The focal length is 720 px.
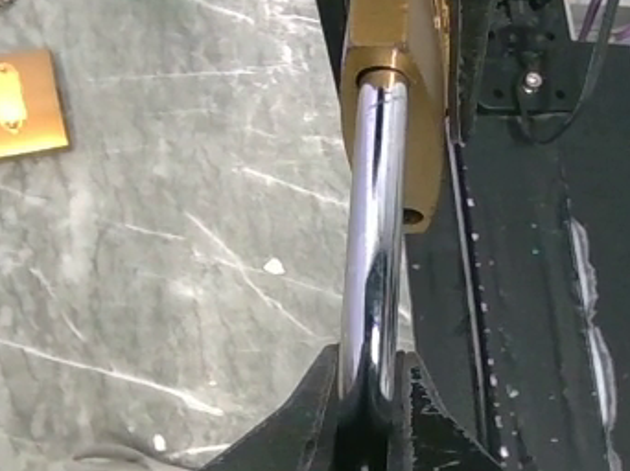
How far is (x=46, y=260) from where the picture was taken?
0.384m

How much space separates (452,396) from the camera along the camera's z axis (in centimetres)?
38.2

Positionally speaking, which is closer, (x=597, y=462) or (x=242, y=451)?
(x=242, y=451)

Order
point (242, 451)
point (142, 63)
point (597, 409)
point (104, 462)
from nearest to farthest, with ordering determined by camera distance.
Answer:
1. point (242, 451)
2. point (104, 462)
3. point (597, 409)
4. point (142, 63)

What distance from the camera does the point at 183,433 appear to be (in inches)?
14.28

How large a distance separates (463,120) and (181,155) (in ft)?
0.890

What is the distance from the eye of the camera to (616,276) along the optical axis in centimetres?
40.4

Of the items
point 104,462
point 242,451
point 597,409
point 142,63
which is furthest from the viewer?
point 142,63

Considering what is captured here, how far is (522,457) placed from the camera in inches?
14.61

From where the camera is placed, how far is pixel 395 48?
106 millimetres

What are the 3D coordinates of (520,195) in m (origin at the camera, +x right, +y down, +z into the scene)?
(0.121, -0.023, 0.417)

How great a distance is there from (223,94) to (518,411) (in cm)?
24.1

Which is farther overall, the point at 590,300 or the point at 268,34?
the point at 268,34

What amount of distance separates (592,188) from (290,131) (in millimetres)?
182

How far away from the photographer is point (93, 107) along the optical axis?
412 millimetres

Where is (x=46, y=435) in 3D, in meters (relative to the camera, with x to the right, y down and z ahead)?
(-0.127, 0.096, 0.357)

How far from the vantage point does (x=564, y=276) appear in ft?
1.323

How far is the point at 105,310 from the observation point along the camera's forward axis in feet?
1.241

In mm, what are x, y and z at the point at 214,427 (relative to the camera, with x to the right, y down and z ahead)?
(-49, 97, 364)

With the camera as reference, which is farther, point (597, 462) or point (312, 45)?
point (312, 45)

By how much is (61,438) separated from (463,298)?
0.716ft

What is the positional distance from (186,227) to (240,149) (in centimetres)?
5.3

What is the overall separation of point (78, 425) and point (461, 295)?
0.209 m
